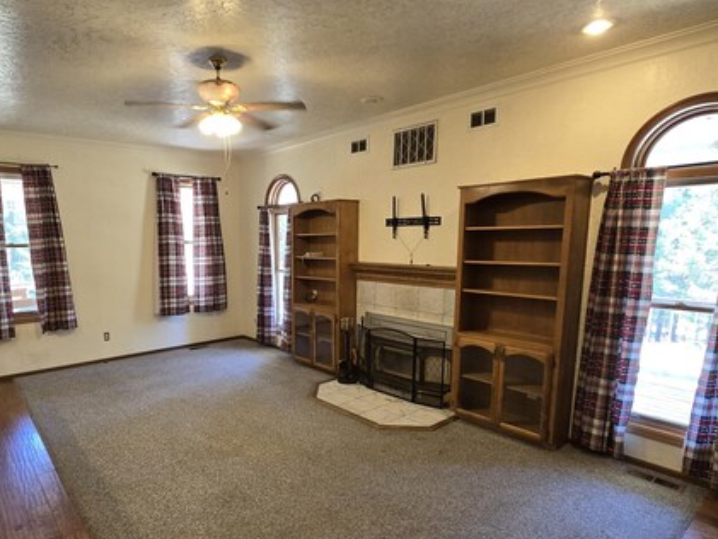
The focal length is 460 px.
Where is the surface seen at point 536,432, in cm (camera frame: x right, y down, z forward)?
(131, 126, 357)

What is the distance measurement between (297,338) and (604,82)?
3.92m

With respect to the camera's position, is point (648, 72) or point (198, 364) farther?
point (198, 364)

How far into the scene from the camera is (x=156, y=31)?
8.70 feet

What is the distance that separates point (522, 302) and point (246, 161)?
4.48 metres

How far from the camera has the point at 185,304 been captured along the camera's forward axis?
6108 millimetres

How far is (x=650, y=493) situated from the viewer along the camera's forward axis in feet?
9.81

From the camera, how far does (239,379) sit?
4.85 meters

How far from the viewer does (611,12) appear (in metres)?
2.88

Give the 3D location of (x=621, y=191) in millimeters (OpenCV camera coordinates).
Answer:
(1689, -480, 3343)

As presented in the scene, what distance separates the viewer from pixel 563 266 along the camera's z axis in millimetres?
3434

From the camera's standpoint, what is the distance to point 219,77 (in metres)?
3.11

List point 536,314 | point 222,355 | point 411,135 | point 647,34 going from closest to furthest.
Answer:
point 647,34
point 536,314
point 411,135
point 222,355

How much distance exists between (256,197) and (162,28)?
3968mm

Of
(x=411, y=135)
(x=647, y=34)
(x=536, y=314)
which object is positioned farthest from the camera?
(x=411, y=135)

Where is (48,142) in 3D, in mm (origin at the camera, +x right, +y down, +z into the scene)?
(-3554, -1434, 4983)

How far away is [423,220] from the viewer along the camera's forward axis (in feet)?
15.1

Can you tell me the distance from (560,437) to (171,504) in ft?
9.26

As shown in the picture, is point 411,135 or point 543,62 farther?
point 411,135

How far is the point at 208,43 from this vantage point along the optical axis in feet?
9.44

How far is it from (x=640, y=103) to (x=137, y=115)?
4.09 metres

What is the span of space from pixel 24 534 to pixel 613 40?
4520 mm

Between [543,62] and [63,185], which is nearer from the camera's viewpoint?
[543,62]
